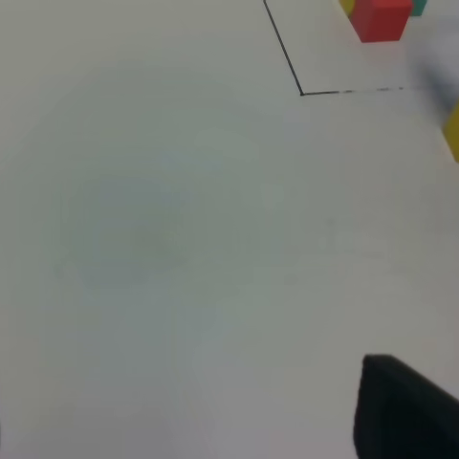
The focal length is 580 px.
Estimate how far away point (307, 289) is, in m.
0.409
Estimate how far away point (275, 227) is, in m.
0.441
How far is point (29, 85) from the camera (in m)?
0.533
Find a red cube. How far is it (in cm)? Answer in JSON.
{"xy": [377, 19], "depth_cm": 57.6}
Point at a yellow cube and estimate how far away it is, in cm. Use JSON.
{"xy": [455, 129], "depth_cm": 49.6}
